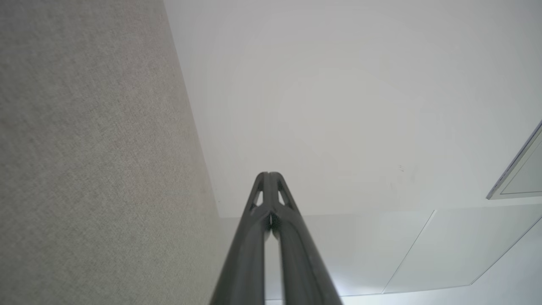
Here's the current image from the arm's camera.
Check which of the spot at pixel (195,273) and the spot at pixel (54,153) is farther from the camera.
the spot at pixel (195,273)
The spot at pixel (211,67) — depth in mm?
518 millimeters
For this image, determine the depth of the spot at pixel (400,92). Report lengths in mm.
521 millimeters
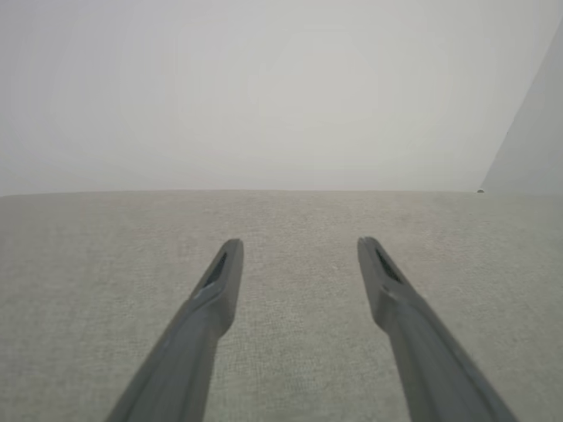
Check which of the spot at pixel (68,113) and the spot at pixel (519,408) is farther from the camera.
the spot at pixel (68,113)
The spot at pixel (540,117) — depth in mm?
613 millimeters
For this image, determine the depth of the spot at pixel (88,307). Report lengths in mm.
223 millimeters
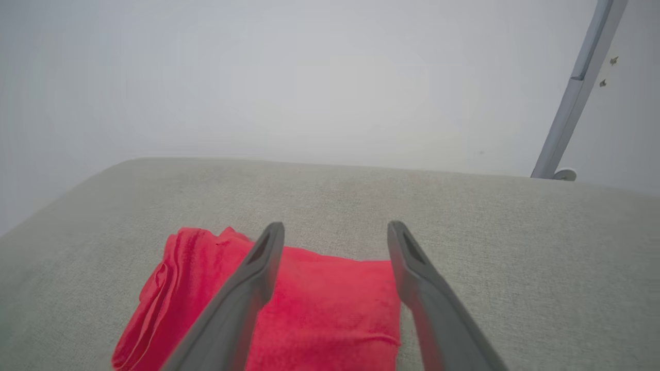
Check which of the spot at pixel (602,195) and the spot at pixel (166,38) is farther from the camera.
the spot at pixel (166,38)
The spot at pixel (466,249) — depth in mm?
276 millimeters
For this image, determine the depth of the spot at pixel (550,63). Report lengths in mm.
446 millimeters
